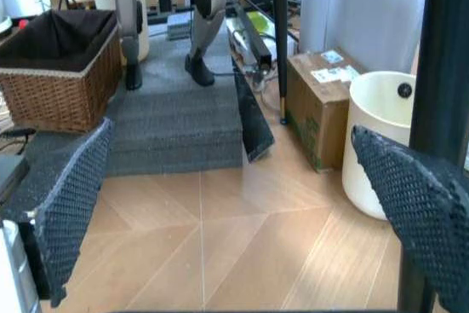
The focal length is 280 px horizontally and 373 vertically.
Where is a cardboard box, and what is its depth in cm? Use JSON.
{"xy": [319, 103], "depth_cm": 85.0}
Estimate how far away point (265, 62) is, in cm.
125.3
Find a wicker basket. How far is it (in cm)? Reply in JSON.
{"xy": [60, 64], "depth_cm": 91.3}
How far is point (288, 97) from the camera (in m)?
1.08
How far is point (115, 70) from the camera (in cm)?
123.1
